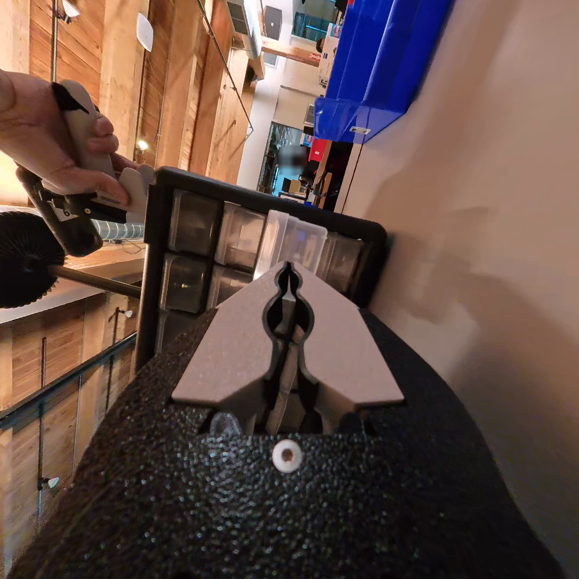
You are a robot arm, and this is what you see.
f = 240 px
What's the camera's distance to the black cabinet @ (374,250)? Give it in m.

0.21 meters

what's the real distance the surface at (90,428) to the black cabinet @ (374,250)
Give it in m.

5.48 meters

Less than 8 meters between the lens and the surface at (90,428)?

yes

